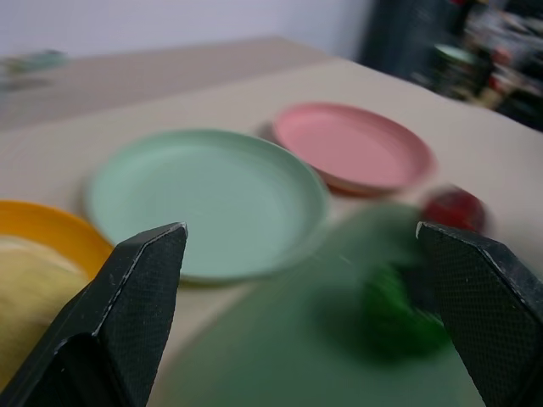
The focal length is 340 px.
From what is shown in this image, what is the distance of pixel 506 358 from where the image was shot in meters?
0.07

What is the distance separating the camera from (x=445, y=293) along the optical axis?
8.8 cm

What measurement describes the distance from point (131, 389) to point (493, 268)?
77 mm

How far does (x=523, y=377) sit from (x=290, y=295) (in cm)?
17.5

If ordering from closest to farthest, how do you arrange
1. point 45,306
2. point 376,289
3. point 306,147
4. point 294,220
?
1. point 45,306
2. point 376,289
3. point 294,220
4. point 306,147

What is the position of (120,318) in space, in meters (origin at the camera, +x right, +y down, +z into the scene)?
(-0.028, 0.021, 0.063)

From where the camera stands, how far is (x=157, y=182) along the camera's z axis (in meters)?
0.30

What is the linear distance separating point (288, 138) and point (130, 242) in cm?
33.7

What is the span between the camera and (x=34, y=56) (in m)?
0.40

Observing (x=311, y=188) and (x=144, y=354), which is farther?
(x=311, y=188)

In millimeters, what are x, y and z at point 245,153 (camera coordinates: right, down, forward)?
(-27, -53, 351)

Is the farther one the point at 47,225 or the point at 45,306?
the point at 47,225

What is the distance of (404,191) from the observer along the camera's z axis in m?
0.35

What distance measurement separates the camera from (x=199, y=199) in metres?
0.29

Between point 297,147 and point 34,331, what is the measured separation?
0.31m

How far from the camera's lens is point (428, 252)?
9.6 centimetres

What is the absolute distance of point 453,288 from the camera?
8.4 cm

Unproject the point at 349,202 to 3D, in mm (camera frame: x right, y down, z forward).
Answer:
(77, -3, 330)

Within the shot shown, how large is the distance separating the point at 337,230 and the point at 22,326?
225mm

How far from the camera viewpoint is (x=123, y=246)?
7.6cm

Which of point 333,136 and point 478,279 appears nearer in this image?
point 478,279

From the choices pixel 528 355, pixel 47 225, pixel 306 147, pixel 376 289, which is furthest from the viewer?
pixel 306 147
